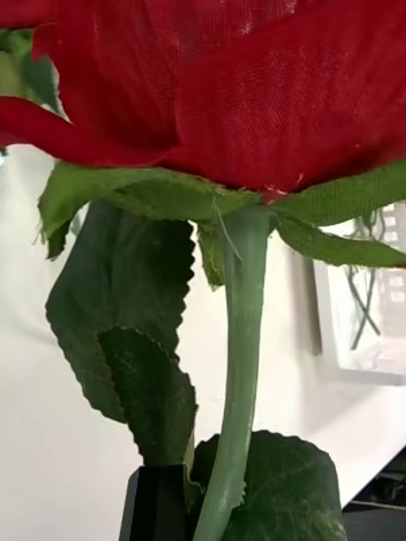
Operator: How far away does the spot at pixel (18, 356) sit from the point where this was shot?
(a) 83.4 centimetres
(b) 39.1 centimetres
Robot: b
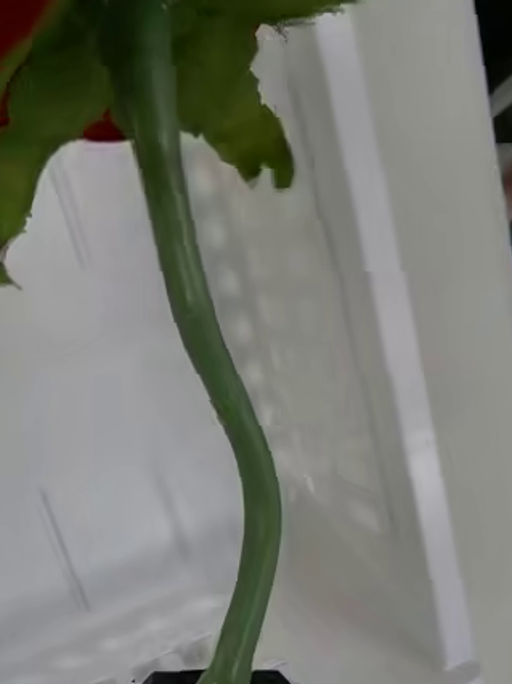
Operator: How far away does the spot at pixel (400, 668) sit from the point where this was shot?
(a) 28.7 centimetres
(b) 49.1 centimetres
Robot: a
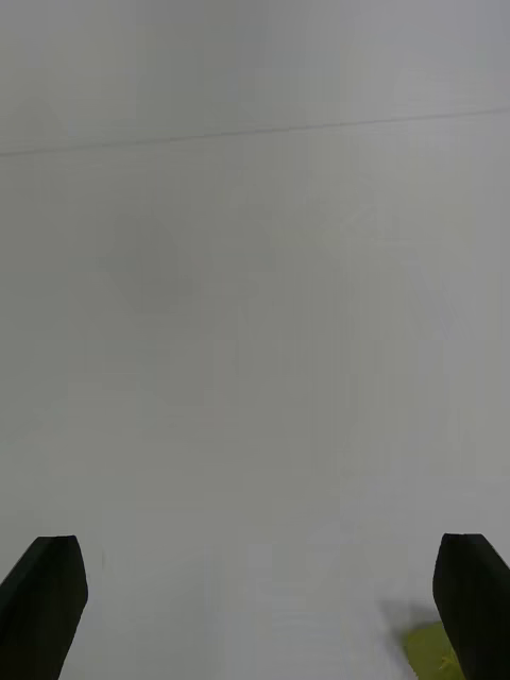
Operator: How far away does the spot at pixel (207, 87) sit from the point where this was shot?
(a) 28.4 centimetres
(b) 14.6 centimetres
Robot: a
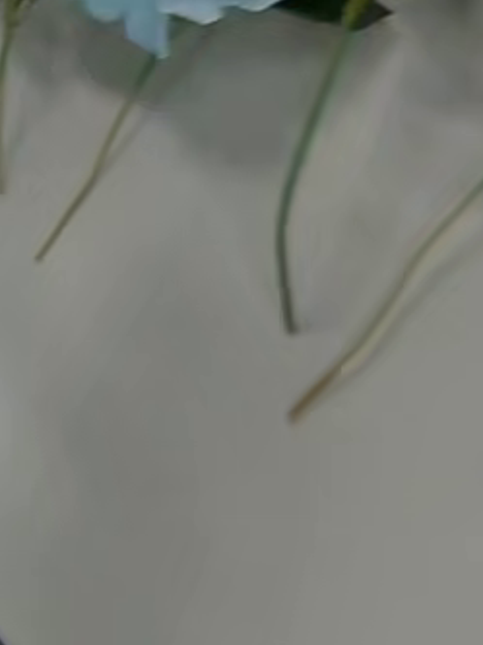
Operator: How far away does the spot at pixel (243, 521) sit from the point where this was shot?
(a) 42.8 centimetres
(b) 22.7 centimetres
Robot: a
